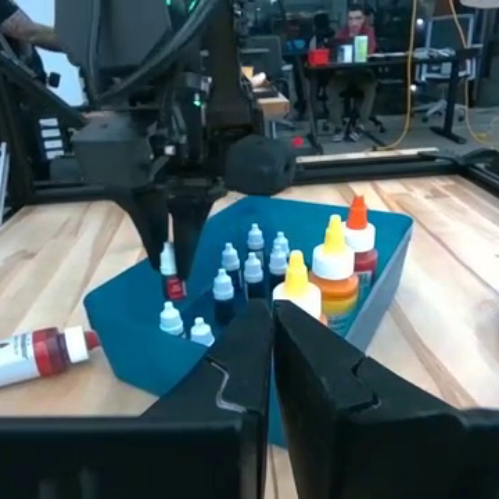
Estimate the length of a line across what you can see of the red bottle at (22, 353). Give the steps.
Physical span: about 3.3 cm
Endpoints: (18, 335), (29, 379)
Span in pixels = sqrt((29 - 18)^2 + (379 - 335)^2) = 45 px
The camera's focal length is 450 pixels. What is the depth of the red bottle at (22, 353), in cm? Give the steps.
Distance from the camera = focal length * physical span / span in pixels = 450 * 3.3 / 45 = 33.0 cm
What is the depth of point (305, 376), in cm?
7.7
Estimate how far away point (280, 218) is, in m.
0.482
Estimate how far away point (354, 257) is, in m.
0.299
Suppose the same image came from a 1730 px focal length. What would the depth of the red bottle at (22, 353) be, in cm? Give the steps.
Distance from the camera = focal length * physical span / span in pixels = 1730 * 3.3 / 45 = 126.9 cm
